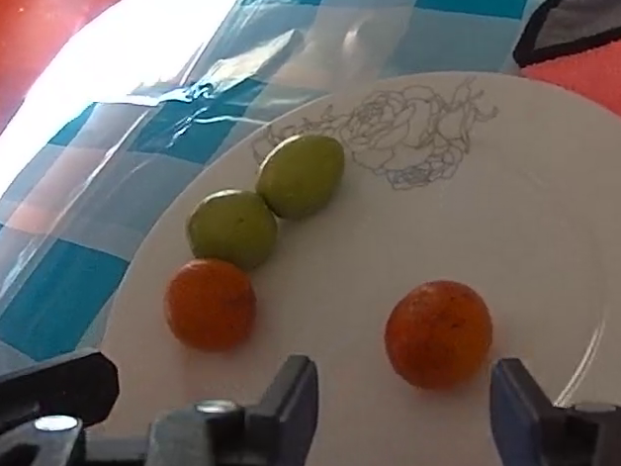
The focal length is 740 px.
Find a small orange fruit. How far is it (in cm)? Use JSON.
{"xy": [437, 328], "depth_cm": 20.2}
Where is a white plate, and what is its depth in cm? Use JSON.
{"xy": [503, 185], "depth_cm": 26.1}
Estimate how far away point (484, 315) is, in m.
0.204
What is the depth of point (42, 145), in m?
0.389
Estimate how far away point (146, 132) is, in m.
0.358
